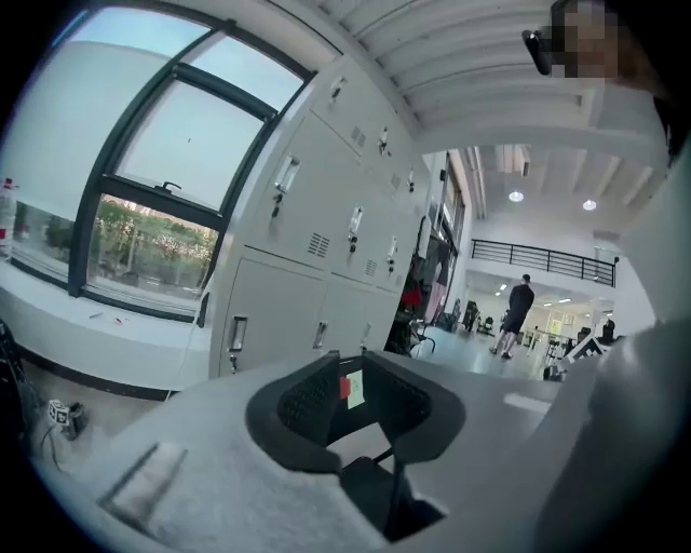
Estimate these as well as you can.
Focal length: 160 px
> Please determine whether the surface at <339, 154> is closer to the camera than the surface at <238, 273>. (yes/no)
no
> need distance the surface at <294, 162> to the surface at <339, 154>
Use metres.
0.175
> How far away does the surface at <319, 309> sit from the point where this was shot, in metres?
0.541
